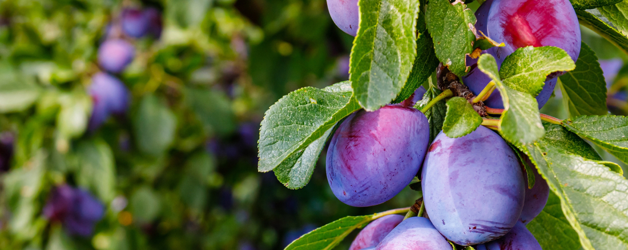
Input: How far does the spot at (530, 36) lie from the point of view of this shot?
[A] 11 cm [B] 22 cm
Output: [B] 22 cm
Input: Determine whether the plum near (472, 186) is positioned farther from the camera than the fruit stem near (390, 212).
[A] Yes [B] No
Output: [B] No
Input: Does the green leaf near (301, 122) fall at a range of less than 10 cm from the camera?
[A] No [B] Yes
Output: [A] No
